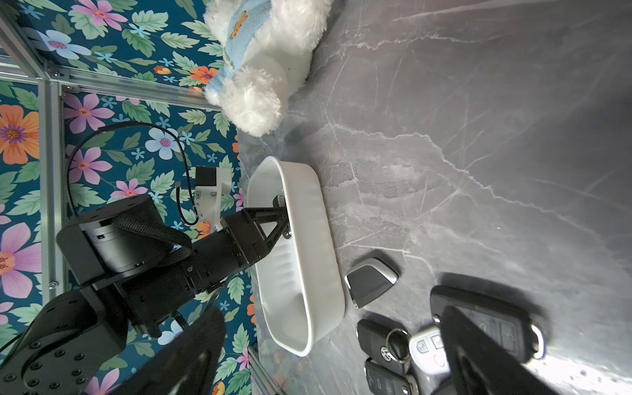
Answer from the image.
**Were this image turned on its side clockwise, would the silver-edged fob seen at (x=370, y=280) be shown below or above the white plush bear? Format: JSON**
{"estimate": "below"}

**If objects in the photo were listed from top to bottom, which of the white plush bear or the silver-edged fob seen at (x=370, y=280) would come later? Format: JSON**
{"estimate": "the silver-edged fob"}

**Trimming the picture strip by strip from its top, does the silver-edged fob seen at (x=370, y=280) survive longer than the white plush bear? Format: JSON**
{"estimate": "yes"}

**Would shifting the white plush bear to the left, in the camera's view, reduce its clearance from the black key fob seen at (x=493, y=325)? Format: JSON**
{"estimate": "no"}

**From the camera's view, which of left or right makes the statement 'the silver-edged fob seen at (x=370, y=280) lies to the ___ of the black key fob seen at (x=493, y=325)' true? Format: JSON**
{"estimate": "left"}

